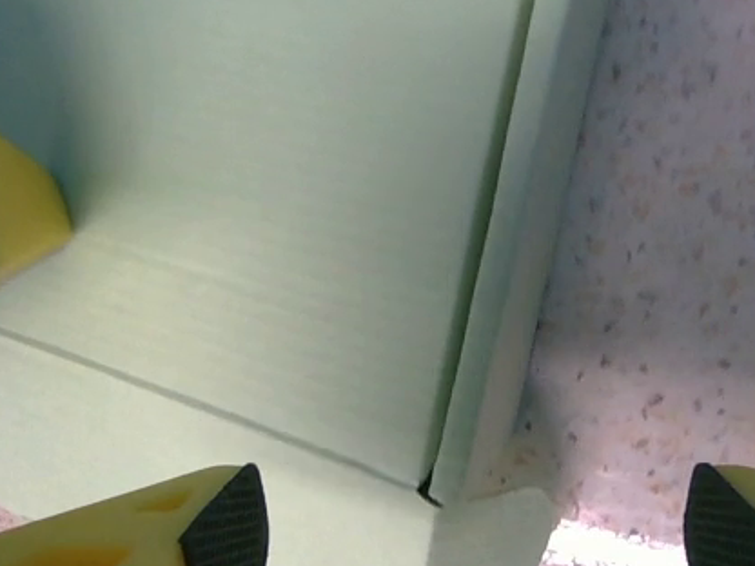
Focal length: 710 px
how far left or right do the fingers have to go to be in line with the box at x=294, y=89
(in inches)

1.3 inches to the left

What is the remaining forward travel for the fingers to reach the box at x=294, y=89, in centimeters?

about 6.1 centimeters

